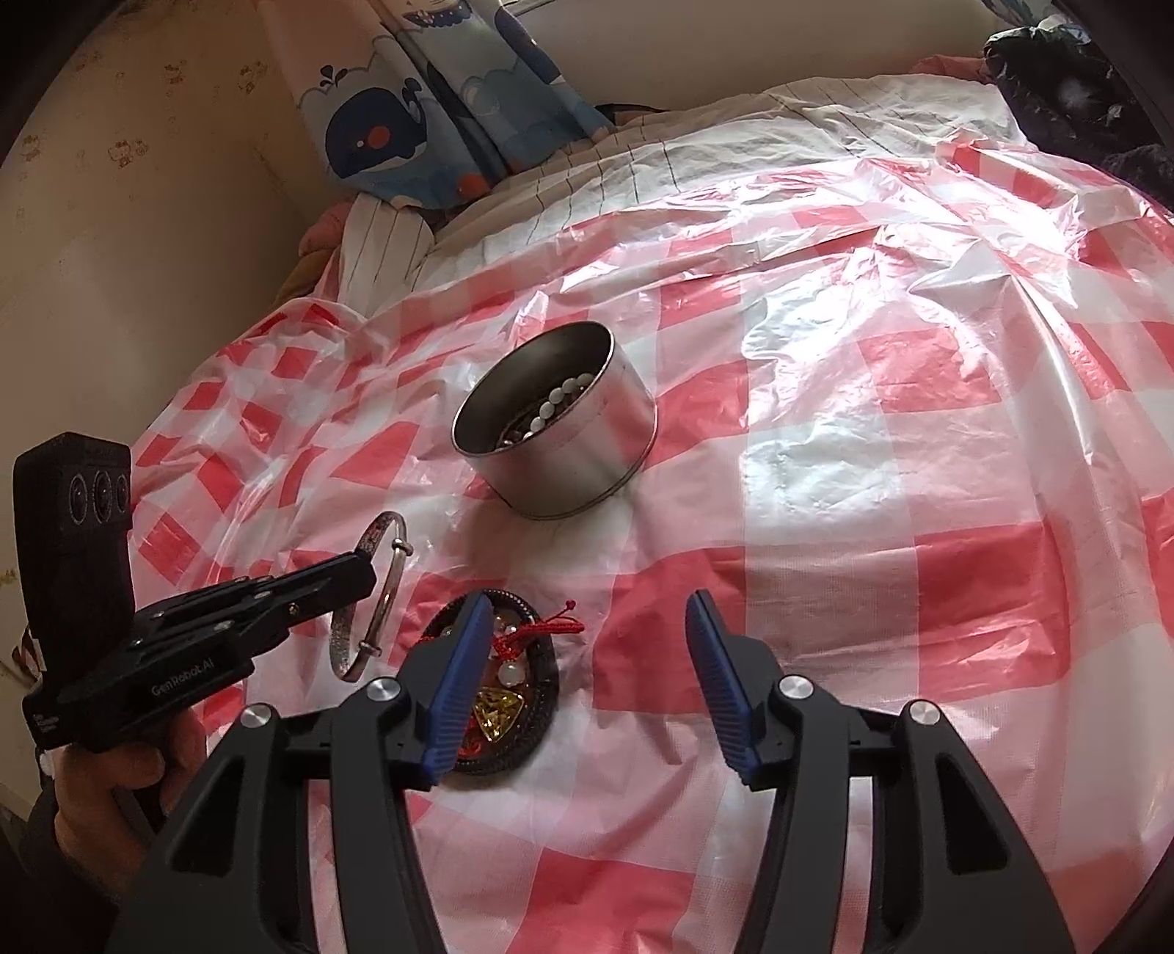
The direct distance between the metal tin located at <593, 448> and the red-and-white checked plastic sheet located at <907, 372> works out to 146 mm.
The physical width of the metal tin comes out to 88 mm.
